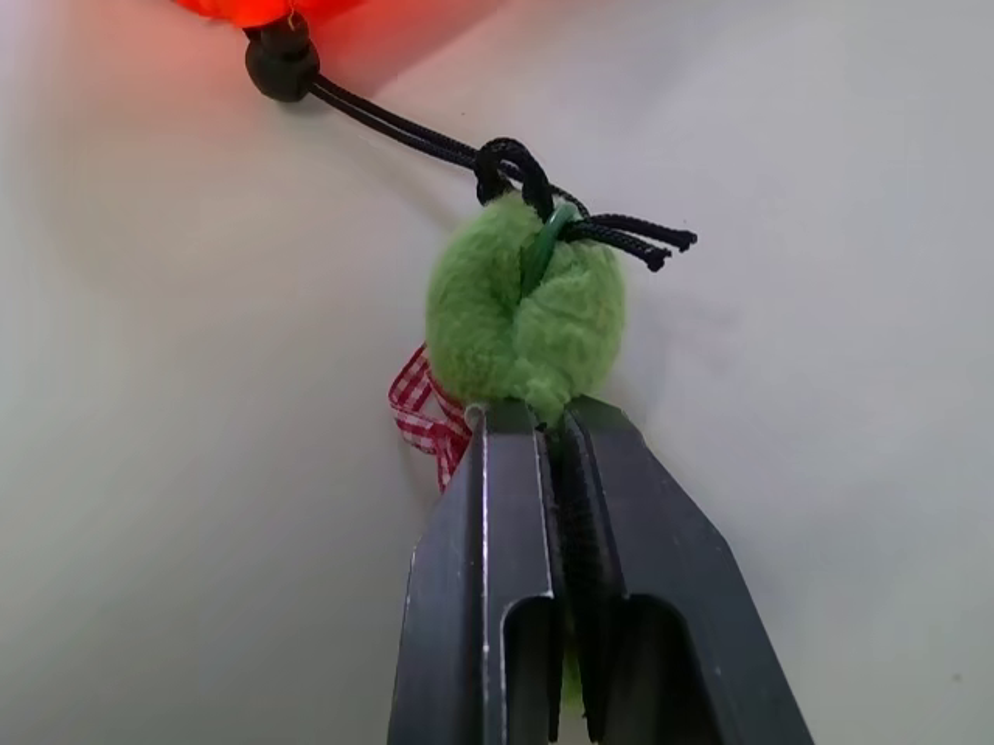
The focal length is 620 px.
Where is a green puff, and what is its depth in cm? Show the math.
Location: (544, 348)
Edges: (437, 266), (609, 368)
Size in pixels = √((609 − 437)² + (368 − 266)²) = 200 px
Actual size ≈ 3.3 cm
Distance from the camera = focal length × actual size / size in pixels = 620 × 3.3 / 200 = 10.2 cm
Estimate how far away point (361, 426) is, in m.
0.113
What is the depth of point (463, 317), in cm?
9.9
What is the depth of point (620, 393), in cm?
11.7
